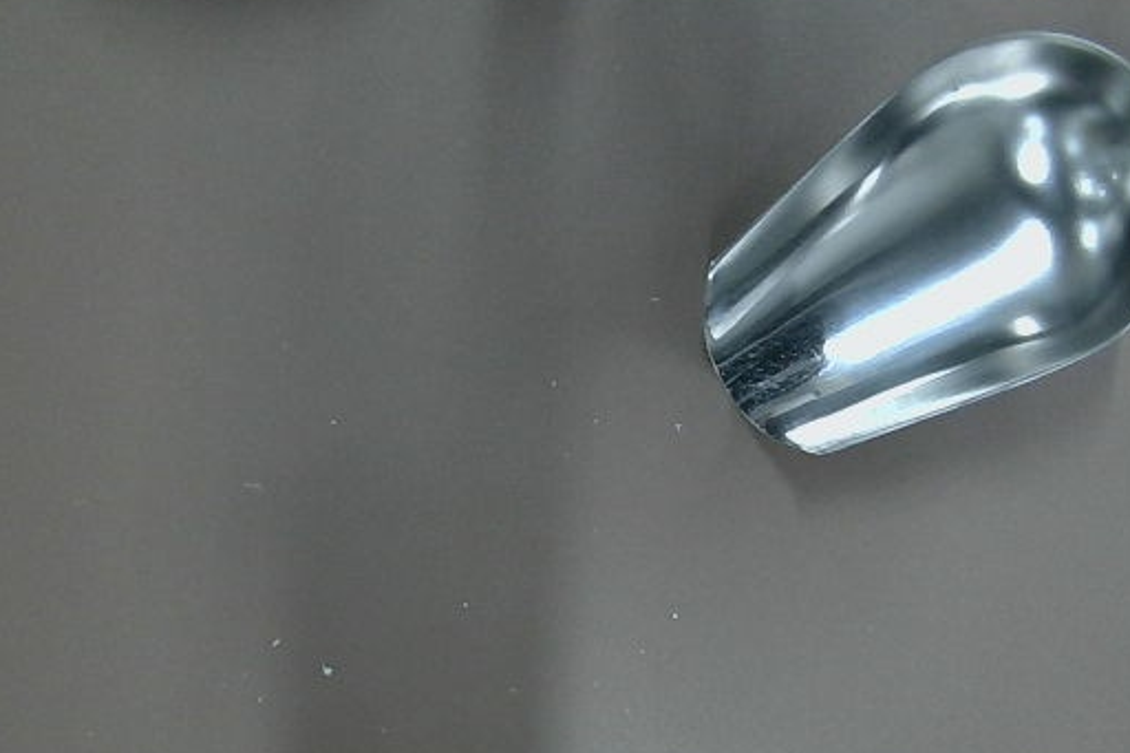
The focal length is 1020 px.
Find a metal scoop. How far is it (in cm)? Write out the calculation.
Pixel: (996, 221)
Edges: (991, 42), (1111, 342)
Size in pixels = sqrt((1111 - 991)^2 + (342 - 42)^2) = 323 px
Real size: about 9.5 cm
Distance from the camera = focal length * real size / size in pixels = 1020 * 9.5 / 323 = 30.0 cm
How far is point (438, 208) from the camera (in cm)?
33.9
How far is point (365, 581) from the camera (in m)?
0.341
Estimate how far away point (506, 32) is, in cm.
33.8
